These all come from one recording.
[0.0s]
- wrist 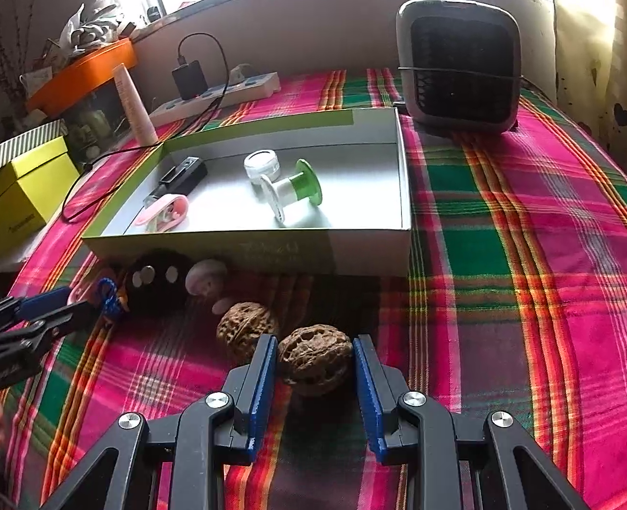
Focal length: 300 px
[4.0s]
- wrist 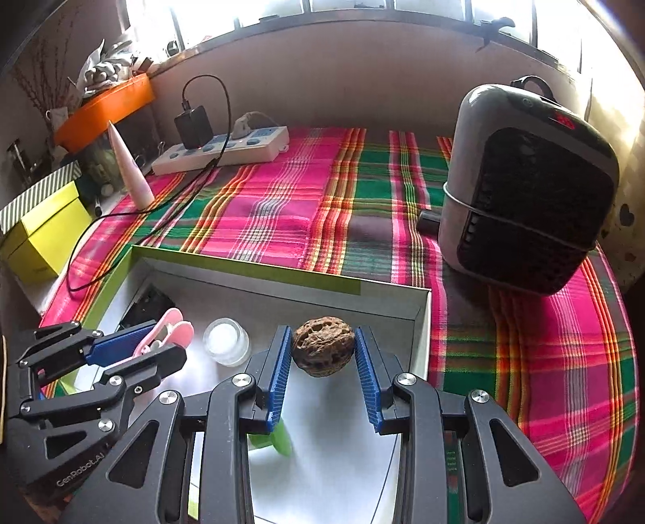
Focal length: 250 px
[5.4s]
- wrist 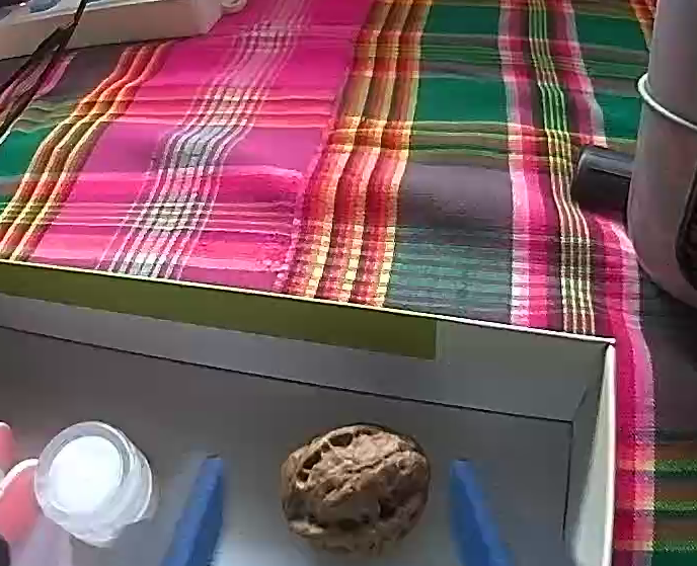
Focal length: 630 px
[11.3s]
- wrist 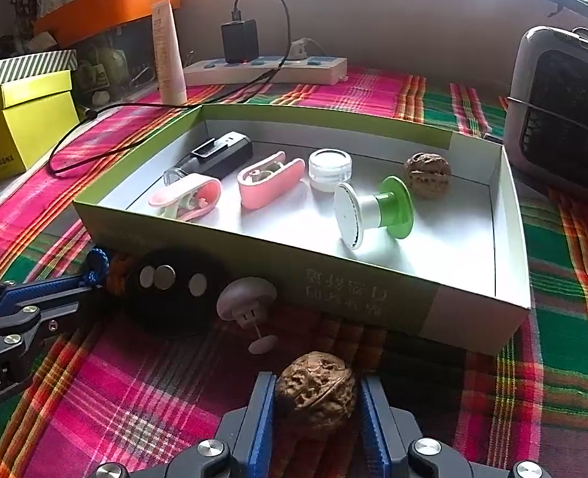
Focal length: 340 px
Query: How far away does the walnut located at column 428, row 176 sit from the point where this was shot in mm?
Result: 192 mm
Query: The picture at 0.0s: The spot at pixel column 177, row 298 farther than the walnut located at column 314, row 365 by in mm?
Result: 55 mm
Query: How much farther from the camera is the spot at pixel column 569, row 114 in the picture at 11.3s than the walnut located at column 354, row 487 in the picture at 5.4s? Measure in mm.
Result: 67 mm
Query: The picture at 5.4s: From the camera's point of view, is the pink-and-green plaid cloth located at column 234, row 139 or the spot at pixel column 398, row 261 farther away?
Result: the pink-and-green plaid cloth located at column 234, row 139
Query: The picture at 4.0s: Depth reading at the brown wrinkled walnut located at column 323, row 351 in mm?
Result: 108 mm
